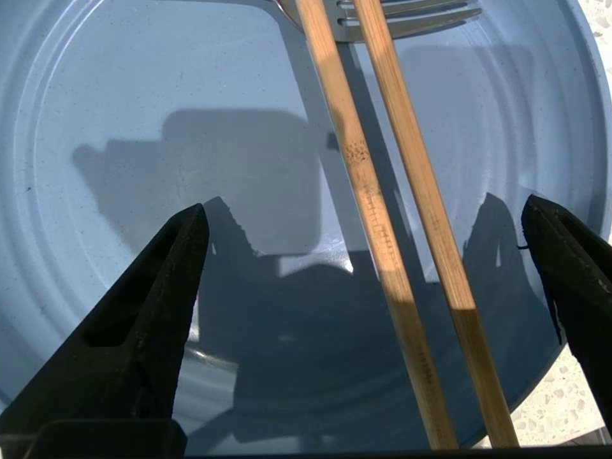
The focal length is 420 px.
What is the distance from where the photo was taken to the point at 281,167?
14.8 centimetres

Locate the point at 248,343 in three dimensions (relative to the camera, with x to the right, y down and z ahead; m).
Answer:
(-0.019, 0.039, 0.143)

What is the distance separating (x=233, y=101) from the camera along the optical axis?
15.0 centimetres

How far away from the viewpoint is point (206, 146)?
14.7cm

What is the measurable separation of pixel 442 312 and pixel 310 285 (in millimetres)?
45

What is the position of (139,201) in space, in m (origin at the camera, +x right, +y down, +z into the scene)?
(-0.055, -0.009, 0.143)

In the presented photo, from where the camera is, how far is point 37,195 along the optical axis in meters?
0.139

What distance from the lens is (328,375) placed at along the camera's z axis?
0.140 metres

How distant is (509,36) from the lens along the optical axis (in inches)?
5.53

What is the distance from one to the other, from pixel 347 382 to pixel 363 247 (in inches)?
1.82

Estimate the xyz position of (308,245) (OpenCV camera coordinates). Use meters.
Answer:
(0.001, 0.005, 0.145)

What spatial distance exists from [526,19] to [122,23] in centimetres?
13.6

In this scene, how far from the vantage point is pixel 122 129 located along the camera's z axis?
0.144 metres

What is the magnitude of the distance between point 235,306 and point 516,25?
13.8 centimetres

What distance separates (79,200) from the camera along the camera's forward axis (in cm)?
14.1

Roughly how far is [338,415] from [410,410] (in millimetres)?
24

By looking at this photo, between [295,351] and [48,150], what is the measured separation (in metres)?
0.104

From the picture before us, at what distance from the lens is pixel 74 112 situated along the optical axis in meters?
0.142
